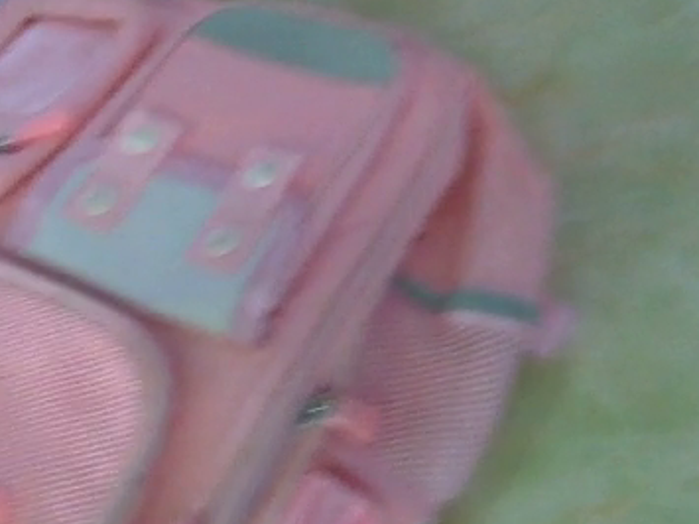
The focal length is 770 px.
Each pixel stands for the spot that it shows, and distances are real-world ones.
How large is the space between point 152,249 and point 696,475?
24.0 centimetres

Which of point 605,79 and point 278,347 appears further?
point 605,79

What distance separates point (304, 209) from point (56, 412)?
116 millimetres

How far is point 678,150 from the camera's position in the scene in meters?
0.393

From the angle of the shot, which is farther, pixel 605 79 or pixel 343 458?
pixel 605 79

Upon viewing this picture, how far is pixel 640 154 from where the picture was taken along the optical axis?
1.301 ft

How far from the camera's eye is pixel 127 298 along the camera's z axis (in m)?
0.287

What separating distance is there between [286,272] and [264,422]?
55 mm

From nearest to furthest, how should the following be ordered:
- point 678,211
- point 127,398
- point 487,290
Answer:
point 127,398 < point 487,290 < point 678,211

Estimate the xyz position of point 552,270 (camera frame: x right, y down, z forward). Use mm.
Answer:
(99, 4, 376)

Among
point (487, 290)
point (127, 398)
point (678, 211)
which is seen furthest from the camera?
point (678, 211)

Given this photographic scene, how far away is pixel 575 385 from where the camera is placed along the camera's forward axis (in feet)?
1.142

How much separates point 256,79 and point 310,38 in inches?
1.40

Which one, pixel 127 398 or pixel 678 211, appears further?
pixel 678 211

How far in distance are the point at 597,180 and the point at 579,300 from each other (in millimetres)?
69

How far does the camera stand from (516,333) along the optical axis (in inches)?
12.13

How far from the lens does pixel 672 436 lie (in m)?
0.331

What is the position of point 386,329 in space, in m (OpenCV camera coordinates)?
(0.015, 0.028, 0.318)

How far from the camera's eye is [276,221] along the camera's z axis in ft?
0.969

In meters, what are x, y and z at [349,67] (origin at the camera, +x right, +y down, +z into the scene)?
(0.000, -0.088, 0.345)

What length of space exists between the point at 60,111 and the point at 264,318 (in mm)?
154

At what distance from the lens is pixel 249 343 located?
0.276 m

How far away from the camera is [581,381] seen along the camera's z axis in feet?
1.144
